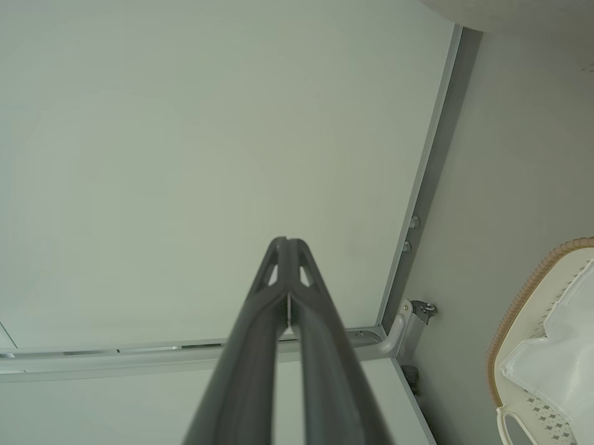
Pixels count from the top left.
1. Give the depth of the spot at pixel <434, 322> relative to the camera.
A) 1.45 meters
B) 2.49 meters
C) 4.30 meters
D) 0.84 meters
D
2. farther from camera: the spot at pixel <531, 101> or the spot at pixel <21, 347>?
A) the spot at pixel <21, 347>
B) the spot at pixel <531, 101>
A
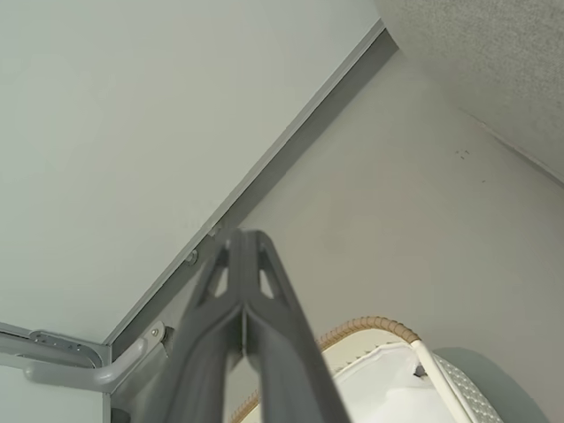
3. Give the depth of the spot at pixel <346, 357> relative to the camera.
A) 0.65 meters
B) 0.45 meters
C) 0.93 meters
B
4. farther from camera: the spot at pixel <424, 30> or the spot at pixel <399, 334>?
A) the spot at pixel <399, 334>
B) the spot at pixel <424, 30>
A
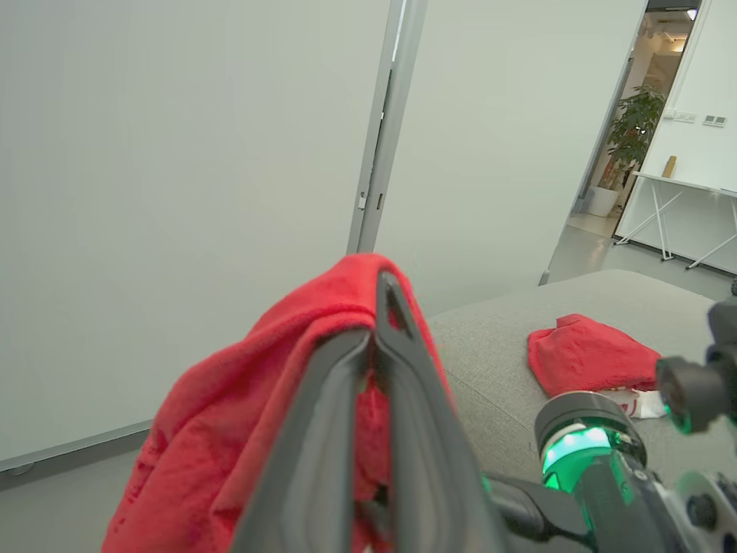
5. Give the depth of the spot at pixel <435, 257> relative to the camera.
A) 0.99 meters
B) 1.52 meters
A
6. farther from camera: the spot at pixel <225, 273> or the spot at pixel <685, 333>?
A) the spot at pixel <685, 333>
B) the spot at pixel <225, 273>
A
